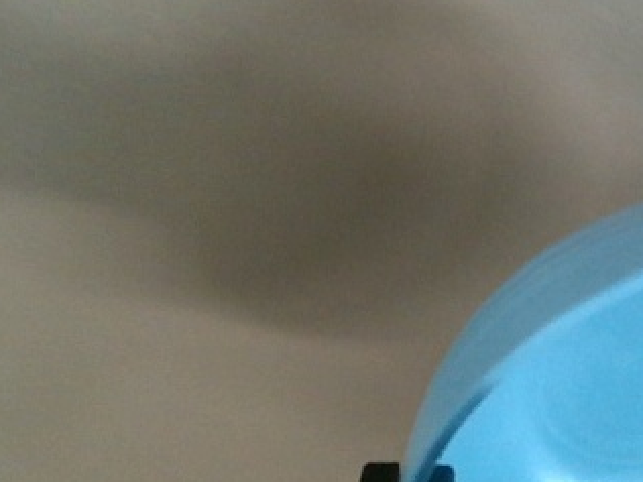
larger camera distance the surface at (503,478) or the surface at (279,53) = the surface at (279,53)
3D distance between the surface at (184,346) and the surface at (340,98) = 11.8 centimetres
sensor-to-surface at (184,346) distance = 31.6 centimetres
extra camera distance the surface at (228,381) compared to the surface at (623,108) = 6.6 centimetres
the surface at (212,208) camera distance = 28.5 centimetres
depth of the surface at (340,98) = 26.2 centimetres
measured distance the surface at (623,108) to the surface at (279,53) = 11.7 centimetres
